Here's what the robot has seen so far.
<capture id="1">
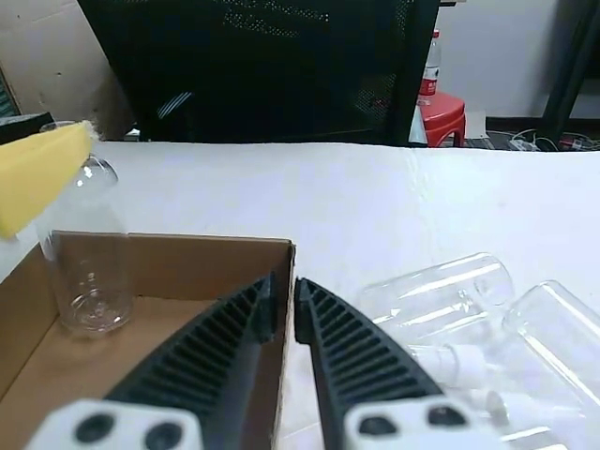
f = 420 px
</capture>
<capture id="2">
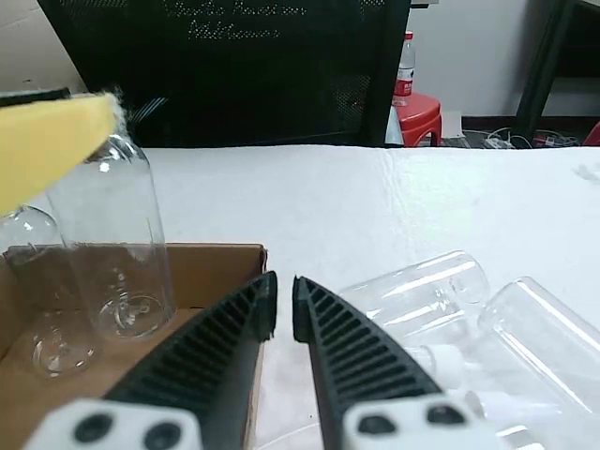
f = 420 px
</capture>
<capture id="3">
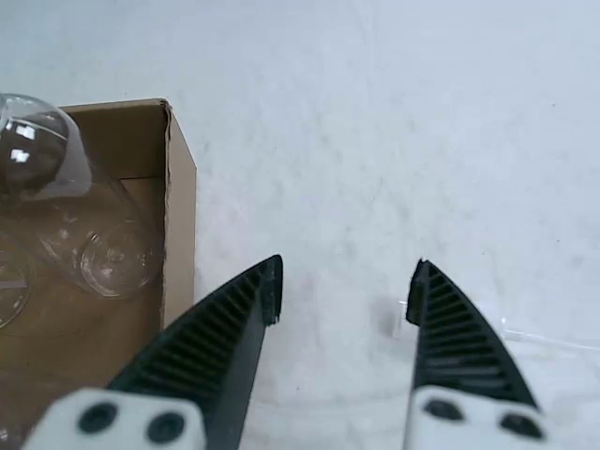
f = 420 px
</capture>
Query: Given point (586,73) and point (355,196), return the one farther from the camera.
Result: point (586,73)
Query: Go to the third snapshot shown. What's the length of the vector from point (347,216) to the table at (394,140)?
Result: around 2.2 inches
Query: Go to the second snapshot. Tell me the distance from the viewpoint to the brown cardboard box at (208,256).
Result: around 9.4 inches
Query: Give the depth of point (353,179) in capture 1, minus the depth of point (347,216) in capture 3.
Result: 7.2 inches
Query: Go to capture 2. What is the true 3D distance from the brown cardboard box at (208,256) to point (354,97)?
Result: around 16.7 inches
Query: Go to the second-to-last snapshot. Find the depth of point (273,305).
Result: around 5.2 inches
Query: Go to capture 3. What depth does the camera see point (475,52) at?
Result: around 10.8 inches
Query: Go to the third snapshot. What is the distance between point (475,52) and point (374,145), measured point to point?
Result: around 4.1 inches
